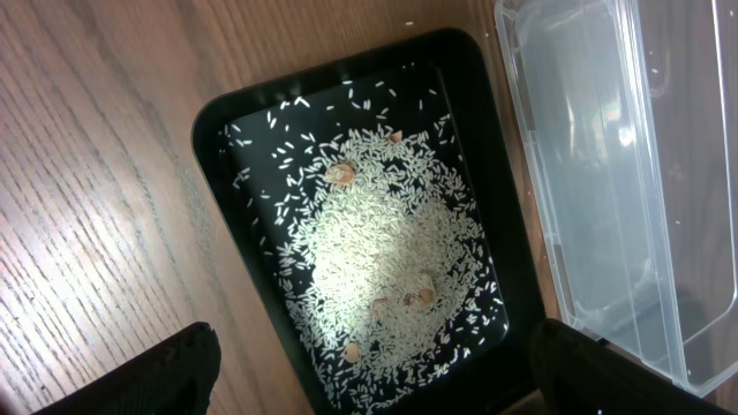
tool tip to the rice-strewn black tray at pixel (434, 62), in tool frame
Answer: Right 46 millimeters, up 47 millimeters, forward 224 millimeters.
